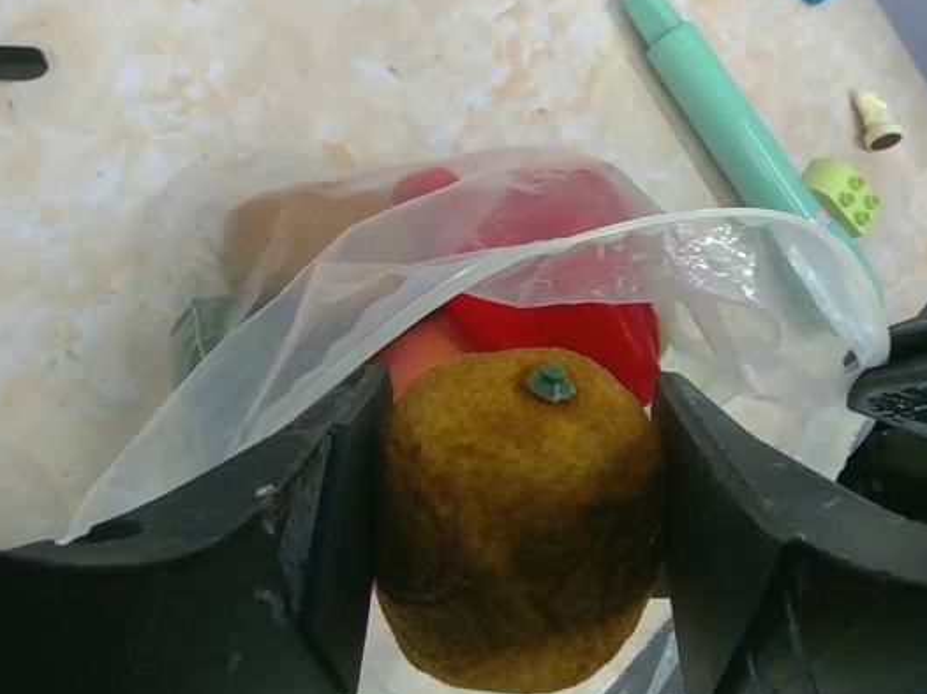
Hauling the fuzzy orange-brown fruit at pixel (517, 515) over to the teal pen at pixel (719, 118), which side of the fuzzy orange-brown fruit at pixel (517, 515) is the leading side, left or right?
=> right
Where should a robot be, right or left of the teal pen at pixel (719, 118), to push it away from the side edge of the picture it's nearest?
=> right
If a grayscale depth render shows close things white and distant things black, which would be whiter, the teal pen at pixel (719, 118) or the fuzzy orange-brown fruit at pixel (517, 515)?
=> the fuzzy orange-brown fruit
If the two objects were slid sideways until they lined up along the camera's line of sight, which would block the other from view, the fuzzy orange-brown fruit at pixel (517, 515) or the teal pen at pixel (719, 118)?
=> the fuzzy orange-brown fruit
